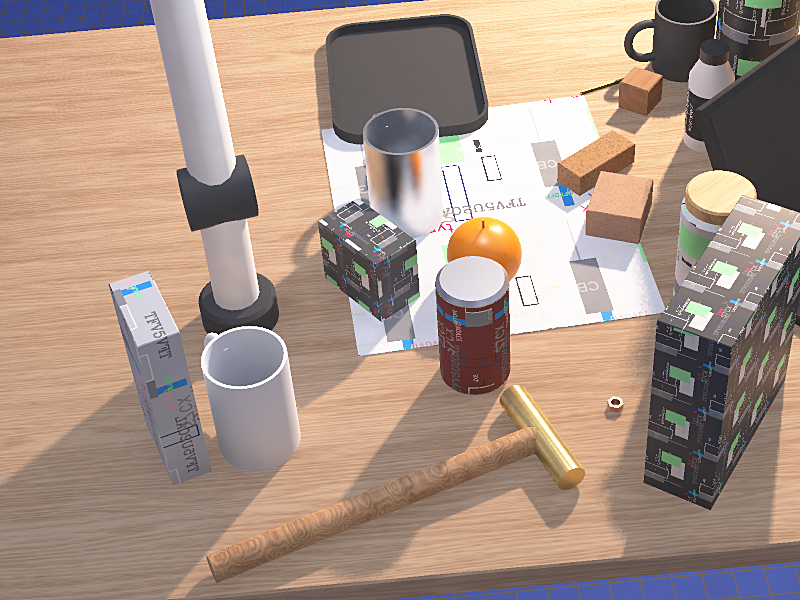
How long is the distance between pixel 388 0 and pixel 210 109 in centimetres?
225.5

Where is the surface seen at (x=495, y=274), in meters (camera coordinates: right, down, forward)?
(0.085, -0.023, 1.339)

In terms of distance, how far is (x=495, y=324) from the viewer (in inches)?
52.74

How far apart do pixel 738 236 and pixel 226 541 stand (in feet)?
1.656

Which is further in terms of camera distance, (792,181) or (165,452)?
(792,181)

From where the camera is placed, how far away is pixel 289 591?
125.8cm

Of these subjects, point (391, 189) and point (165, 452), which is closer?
point (165, 452)

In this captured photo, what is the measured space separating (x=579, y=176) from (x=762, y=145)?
0.212 m

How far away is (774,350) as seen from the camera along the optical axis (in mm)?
1297

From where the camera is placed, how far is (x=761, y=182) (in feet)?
4.725

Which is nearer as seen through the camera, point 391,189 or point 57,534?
point 57,534

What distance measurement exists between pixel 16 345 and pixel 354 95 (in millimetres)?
501

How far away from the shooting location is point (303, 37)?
6.035 ft

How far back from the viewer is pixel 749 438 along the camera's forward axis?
1.333m

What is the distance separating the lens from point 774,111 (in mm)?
1440

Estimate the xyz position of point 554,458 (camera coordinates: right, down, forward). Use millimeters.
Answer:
(134, 138, 1309)

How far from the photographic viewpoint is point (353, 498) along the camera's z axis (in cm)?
129.1
